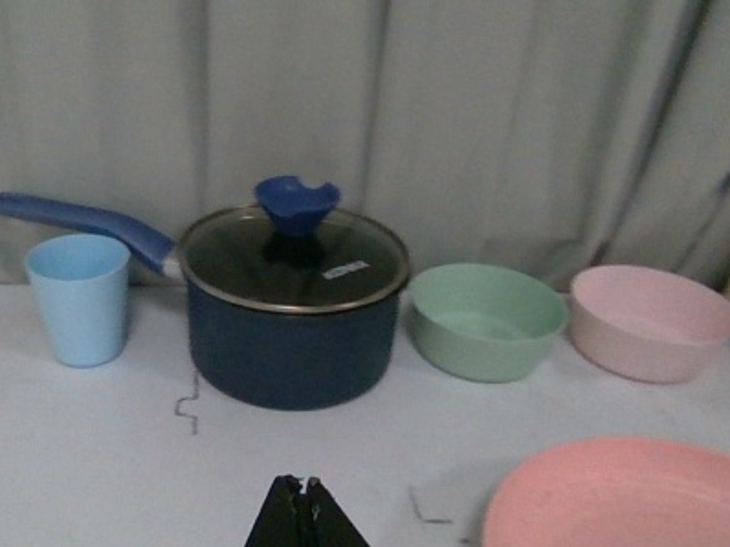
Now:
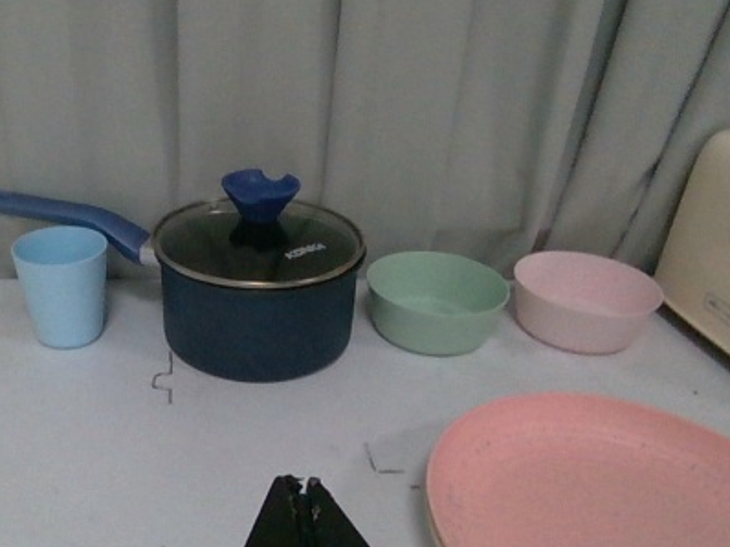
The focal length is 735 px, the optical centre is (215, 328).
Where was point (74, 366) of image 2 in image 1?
[91, 387]
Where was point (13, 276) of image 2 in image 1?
[29, 284]
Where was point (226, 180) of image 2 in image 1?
[259, 189]
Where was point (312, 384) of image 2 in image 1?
[350, 414]
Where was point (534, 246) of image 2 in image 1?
[593, 259]
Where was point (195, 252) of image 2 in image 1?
[224, 268]
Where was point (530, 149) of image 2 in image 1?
[595, 155]
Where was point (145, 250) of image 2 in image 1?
[170, 262]
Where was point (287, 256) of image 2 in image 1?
[324, 275]
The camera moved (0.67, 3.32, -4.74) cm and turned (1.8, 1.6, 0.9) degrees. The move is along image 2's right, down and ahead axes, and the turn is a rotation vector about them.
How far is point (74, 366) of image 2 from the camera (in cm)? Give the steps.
Same point in image 1: (91, 387)
Lens distortion: small
With the camera's turn undone = (91, 387) rotated by (-1.8, -1.6, -0.9) degrees = (71, 413)
Disparity in y = 413 - 366 = 47 px
Pixels from centre = 413 - 328 = 85 px
Depth = (focal length * move down - pixels from centre * move ahead) / disparity = (735 * 3.32 - 85 * (-4.74)) / 47 = (2440.2 - (-402.9)) / 47 = 2843.1 / 47 = 60.5 cm
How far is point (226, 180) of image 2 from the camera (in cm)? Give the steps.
Same point in image 1: (259, 189)
Lens distortion: small
With the camera's turn undone = (259, 189) rotated by (-1.8, -1.6, -0.9) degrees = (236, 212)
Disparity in y = 212 - 180 = 32 px
Pixels from centre = 212 - 328 = -116 px
Depth = (focal length * move down - pixels from centre * move ahead) / disparity = (735 * 3.32 - (-116) * (-4.74)) / 32 = (2440.2 - 549.84) / 32 = 1890.36 / 32 = 59.1 cm
